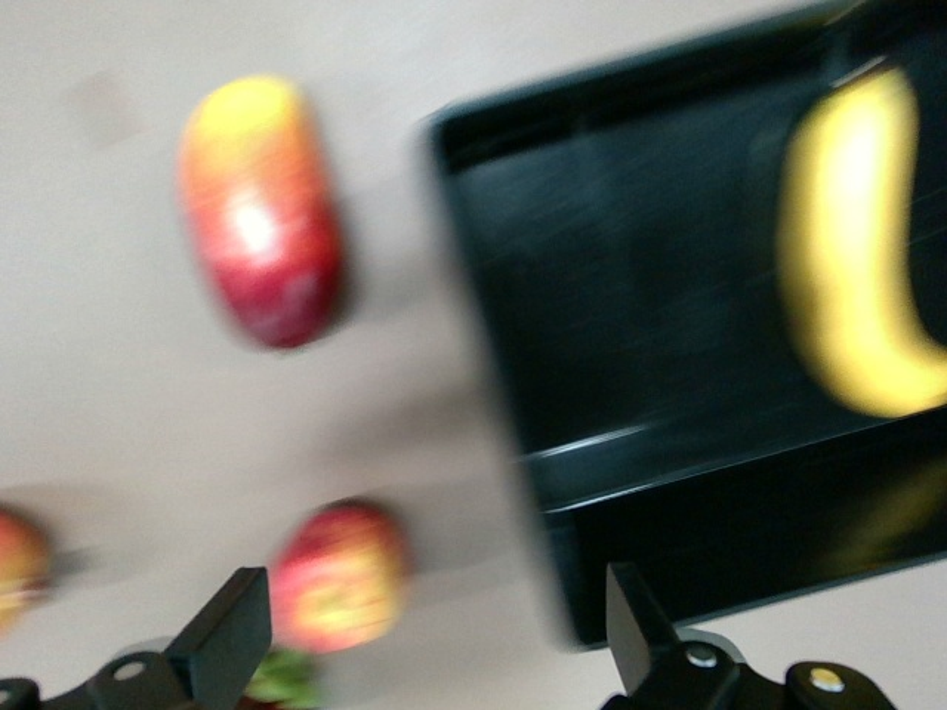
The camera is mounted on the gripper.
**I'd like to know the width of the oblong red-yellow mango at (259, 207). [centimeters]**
6.1

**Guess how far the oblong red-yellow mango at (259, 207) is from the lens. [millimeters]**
236

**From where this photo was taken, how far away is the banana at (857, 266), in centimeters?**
28.5

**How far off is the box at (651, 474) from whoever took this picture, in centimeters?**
34.7

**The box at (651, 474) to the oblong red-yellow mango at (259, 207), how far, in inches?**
10.3

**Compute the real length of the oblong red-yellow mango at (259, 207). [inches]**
4.5

